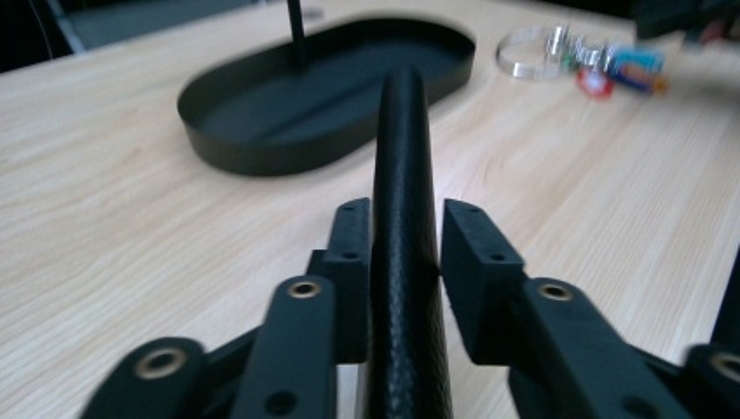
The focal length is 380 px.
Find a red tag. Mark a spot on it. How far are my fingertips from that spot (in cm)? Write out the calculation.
Where the fingertips would meet: at (402, 234), depth: about 11.4 cm
Red tag: at (594, 82), depth: about 36.4 cm
Ahead = object depth - fingertip depth = 36.4 - 11.4 = 25.0 cm
Right of the fingertips: about 20.7 cm
Down from the fingertips: about -13.0 cm
Straight-line distance = sqrt(ahead^2 + right^2 + down^2) = sqrt(25.0^2 + 20.7^2 + (-13.0)^2) = 35.0 cm
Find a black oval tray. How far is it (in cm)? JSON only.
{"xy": [278, 110], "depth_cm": 33.7}
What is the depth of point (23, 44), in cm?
133.7
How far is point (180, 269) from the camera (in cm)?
21.2
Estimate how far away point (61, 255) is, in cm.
22.0
